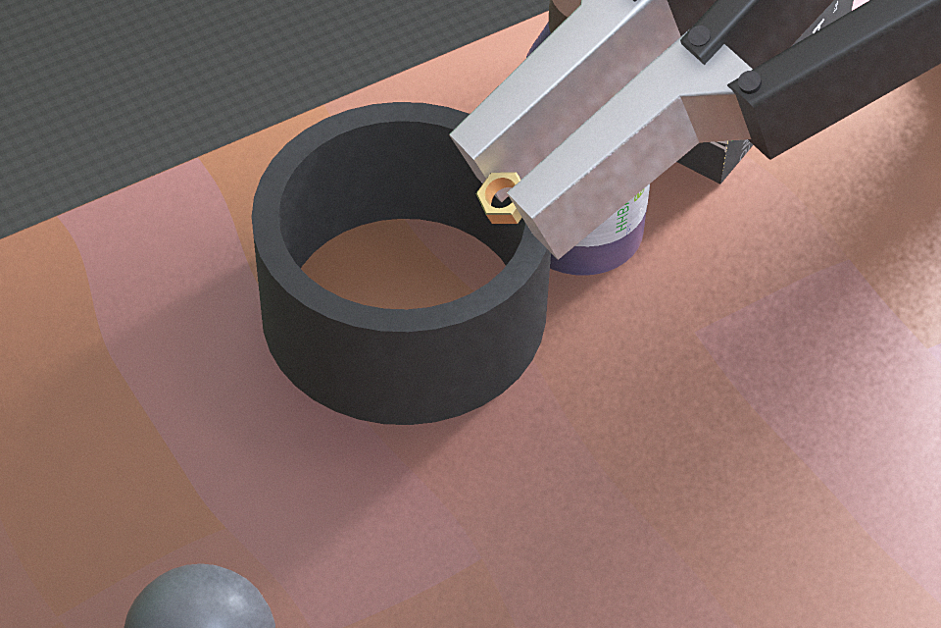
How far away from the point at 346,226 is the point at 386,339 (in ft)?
0.296

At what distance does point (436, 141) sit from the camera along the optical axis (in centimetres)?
67.7

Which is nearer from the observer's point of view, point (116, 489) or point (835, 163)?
point (116, 489)

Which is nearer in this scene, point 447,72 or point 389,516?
point 389,516

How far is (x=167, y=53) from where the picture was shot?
1.753m

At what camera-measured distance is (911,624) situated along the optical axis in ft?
2.024

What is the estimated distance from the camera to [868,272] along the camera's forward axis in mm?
698

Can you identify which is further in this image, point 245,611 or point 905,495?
point 905,495

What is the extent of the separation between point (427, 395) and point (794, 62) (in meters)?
0.251

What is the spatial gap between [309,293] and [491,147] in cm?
20.1

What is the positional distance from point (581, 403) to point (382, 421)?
63 millimetres

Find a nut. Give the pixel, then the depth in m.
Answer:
(490, 189), 0.443 m

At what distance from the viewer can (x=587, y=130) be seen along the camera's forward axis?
429 millimetres

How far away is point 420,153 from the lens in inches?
26.87

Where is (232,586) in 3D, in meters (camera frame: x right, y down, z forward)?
(-0.065, 0.074, 0.577)

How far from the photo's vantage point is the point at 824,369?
0.673 meters

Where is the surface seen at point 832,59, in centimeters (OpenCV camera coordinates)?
(7.2, -5.0, 41.8)

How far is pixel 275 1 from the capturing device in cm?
179.3
